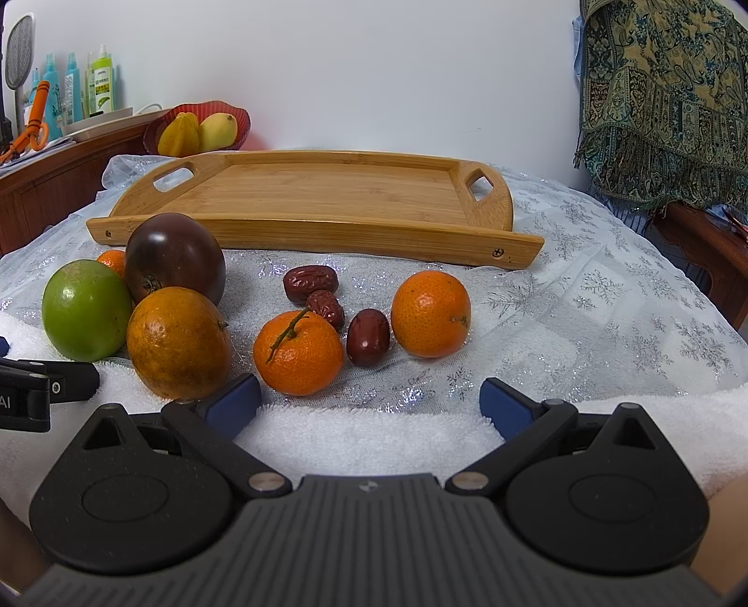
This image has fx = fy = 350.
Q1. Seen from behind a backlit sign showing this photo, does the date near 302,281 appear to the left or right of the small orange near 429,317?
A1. right

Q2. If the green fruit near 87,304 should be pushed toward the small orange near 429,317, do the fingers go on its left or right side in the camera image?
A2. left

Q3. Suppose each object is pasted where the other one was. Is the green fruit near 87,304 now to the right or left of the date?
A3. right

